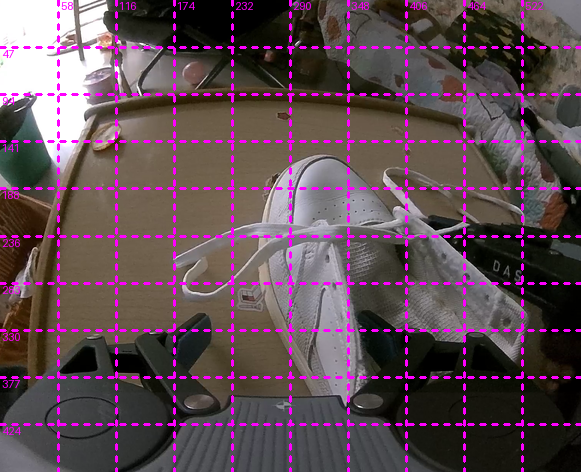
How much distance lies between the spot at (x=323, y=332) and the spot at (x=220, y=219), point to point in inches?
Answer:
4.5
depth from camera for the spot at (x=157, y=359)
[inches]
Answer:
2.9
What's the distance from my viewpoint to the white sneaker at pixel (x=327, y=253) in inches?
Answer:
5.0
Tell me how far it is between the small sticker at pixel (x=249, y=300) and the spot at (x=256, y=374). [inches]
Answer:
1.8
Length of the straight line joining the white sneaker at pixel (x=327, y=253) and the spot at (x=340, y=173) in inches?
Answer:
2.6
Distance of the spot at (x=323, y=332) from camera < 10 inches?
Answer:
Yep.
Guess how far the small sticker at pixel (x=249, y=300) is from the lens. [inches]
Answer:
6.8
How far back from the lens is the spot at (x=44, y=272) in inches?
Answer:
5.8
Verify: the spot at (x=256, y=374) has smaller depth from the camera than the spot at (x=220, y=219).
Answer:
Yep.
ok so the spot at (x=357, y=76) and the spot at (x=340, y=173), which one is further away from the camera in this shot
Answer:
spot at (x=357, y=76)
